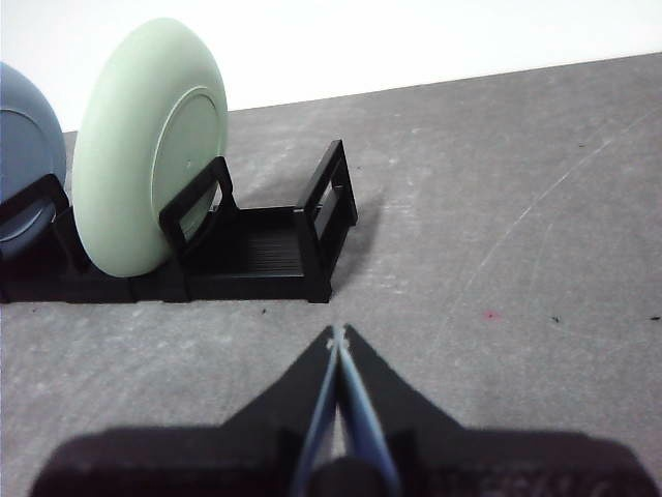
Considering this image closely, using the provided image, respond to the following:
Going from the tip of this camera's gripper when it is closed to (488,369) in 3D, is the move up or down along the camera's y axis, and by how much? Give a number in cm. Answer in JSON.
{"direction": "down", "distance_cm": 3.9}

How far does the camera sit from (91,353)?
341mm

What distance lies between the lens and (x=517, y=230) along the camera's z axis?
36.2cm

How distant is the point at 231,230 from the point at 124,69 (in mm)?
183

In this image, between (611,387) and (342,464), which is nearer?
(342,464)

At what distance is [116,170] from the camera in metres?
0.286

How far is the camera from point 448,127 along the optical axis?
0.563 m

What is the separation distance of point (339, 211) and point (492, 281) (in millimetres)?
138

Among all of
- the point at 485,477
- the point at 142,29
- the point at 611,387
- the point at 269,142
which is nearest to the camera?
the point at 485,477

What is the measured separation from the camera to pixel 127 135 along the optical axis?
0.932 feet

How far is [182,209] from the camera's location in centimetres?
35.7

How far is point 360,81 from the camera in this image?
757 millimetres

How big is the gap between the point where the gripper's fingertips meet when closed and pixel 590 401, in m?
0.172

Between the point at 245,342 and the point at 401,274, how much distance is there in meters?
0.122

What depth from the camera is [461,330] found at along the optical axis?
28.8 cm

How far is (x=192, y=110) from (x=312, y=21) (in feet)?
1.507

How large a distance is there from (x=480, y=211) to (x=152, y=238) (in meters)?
0.262

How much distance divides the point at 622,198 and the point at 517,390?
213 mm

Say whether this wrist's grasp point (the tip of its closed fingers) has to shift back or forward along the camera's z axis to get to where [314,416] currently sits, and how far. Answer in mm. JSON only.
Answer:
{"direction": "back", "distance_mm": 40}

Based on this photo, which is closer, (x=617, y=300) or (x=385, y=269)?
(x=617, y=300)

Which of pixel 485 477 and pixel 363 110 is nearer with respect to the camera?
pixel 485 477

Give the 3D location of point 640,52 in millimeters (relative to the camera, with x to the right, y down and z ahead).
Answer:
(423, -273, 654)

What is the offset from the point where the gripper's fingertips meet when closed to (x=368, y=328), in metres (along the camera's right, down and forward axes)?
(0.019, 0.024, 0.184)

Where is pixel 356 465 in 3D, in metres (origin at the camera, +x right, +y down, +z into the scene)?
(0.004, 0.046, 0.098)

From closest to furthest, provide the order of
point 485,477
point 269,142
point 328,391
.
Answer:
point 485,477, point 328,391, point 269,142

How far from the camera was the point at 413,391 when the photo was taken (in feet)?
0.302

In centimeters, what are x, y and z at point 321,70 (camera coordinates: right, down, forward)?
(-2.9, -28.7, 76.1)
